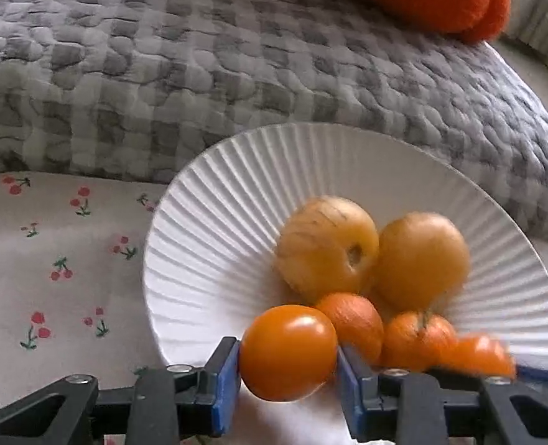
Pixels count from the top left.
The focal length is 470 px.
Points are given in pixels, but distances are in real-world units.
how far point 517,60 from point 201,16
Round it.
About 2.03 metres
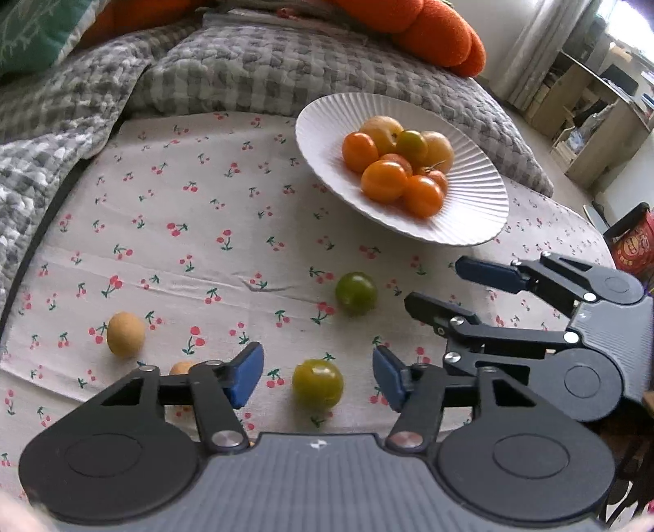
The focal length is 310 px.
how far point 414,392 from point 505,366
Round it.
About 0.06 metres
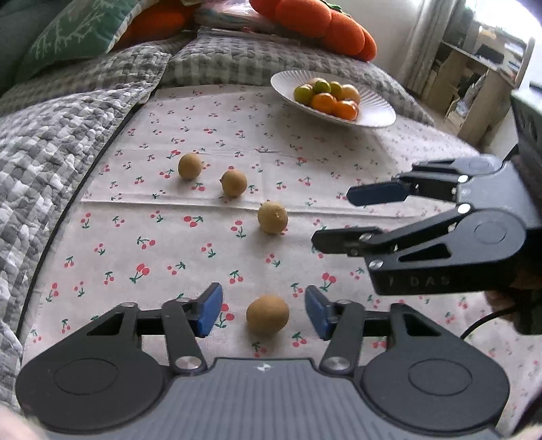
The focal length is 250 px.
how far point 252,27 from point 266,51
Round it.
About 0.22 metres
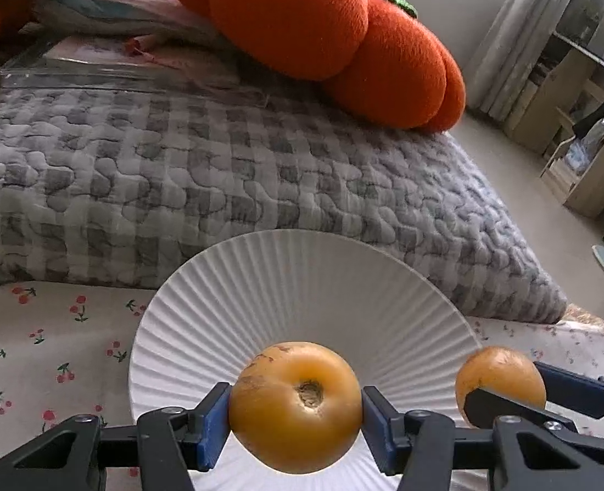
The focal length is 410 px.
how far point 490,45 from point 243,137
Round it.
About 2.11 metres
